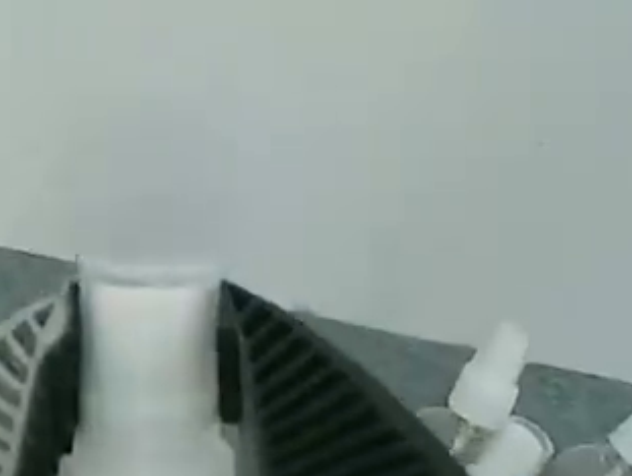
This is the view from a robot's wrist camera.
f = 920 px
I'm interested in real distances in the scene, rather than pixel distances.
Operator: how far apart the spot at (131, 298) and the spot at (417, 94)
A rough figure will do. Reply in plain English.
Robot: 14 inches or so.
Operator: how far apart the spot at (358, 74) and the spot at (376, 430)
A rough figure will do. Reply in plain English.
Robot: 14 inches or so.
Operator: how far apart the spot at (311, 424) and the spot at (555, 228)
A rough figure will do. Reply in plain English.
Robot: 17 inches or so.
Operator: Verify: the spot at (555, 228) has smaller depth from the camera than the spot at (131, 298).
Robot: no
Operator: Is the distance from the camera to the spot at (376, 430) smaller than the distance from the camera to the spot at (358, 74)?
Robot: yes
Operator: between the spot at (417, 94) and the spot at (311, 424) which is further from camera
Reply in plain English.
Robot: That would be the spot at (417, 94).
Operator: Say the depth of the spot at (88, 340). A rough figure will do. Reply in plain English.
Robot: Somewhere near 5 inches.
